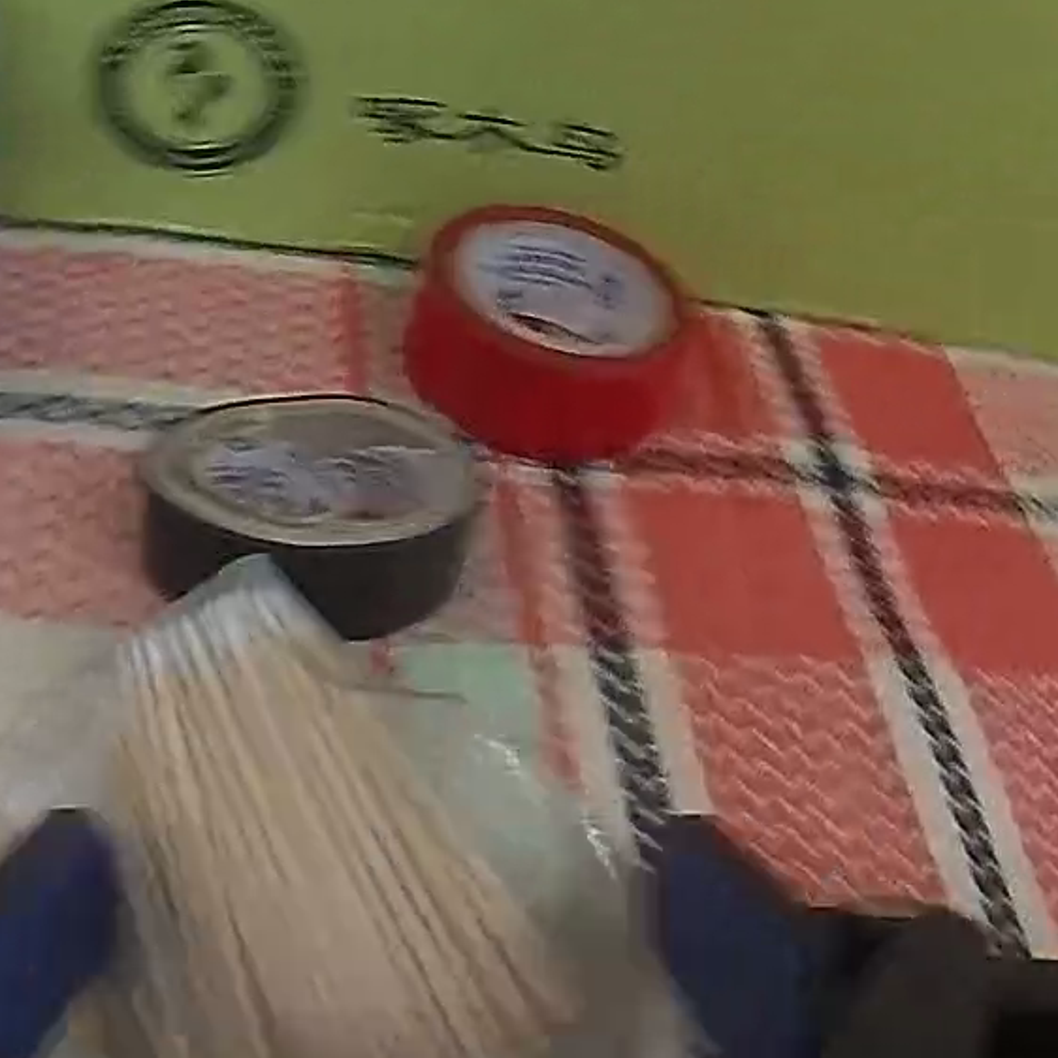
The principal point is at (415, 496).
(1) Output the position of the lime-green cardboard shoebox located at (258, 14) relative to the camera: x, y, z in centimetres, axes x right, y down, z forward.
Solution: -1.9, -7.8, 21.5
